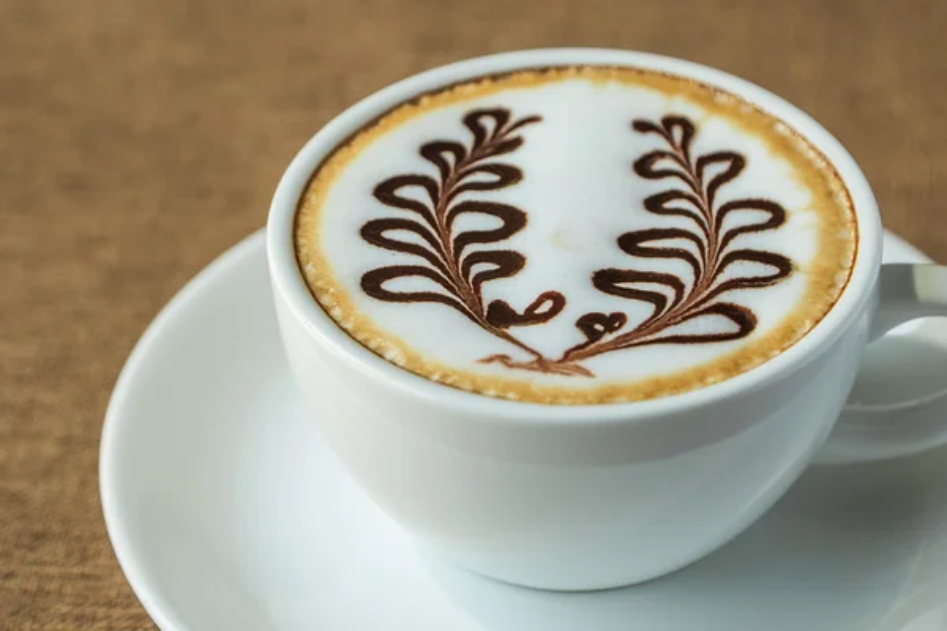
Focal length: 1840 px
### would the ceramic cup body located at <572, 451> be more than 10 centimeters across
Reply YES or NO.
NO

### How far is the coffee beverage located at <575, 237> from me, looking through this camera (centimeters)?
Around 29.6 centimeters.

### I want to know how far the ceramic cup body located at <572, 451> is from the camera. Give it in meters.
Approximately 0.264 meters.

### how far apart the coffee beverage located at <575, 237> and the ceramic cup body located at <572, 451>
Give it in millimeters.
About 46 millimeters.

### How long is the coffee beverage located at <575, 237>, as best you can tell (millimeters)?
Somewhere around 90 millimeters.

